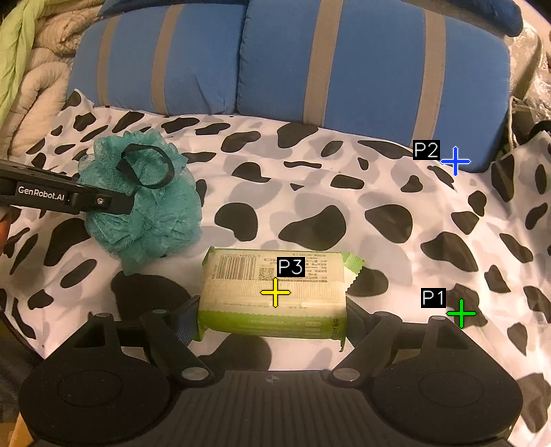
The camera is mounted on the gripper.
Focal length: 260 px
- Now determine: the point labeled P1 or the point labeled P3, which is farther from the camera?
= point labeled P1
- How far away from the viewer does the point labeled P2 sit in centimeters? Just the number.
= 41.1
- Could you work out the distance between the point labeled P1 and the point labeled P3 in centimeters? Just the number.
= 22.0
